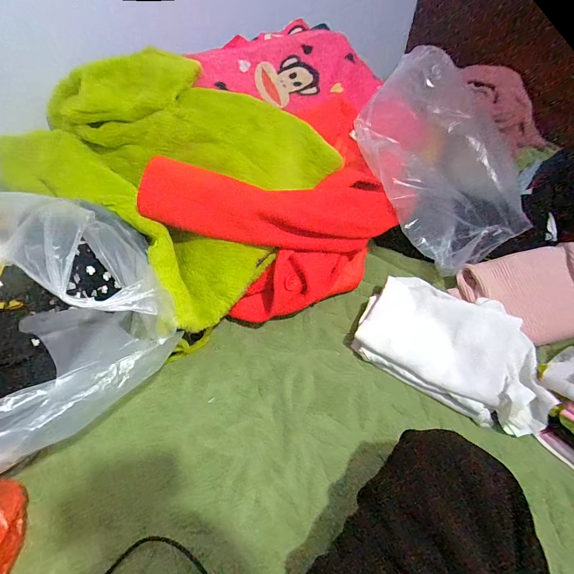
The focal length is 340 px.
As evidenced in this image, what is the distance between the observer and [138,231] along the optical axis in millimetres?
605

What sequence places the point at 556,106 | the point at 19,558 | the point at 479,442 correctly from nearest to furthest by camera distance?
the point at 19,558 < the point at 479,442 < the point at 556,106

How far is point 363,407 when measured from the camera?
1.854ft

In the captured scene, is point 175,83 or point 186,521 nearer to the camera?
point 186,521

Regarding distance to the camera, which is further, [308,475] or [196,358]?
[196,358]

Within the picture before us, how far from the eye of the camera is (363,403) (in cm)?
56.8

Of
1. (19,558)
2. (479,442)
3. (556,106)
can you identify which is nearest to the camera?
(19,558)

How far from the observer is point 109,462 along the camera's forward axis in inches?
19.77

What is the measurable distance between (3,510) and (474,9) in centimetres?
157.3

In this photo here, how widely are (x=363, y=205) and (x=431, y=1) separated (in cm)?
101.9

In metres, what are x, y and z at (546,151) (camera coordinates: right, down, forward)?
(0.677, -0.354, 0.883)

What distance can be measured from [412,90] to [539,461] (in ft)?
2.207

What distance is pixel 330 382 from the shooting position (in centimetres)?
58.8

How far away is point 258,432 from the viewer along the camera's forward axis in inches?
21.69

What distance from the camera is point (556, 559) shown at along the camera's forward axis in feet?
1.447

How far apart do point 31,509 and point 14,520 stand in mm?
89

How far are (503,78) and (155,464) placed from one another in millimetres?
1217

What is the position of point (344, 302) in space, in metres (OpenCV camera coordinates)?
(0.120, 0.032, 0.712)

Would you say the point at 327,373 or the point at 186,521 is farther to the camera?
the point at 327,373

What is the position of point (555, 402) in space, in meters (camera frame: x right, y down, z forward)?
(0.392, 0.169, 0.494)

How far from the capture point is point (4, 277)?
0.504 meters

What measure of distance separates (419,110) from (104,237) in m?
0.609

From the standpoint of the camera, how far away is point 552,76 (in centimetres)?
83.7
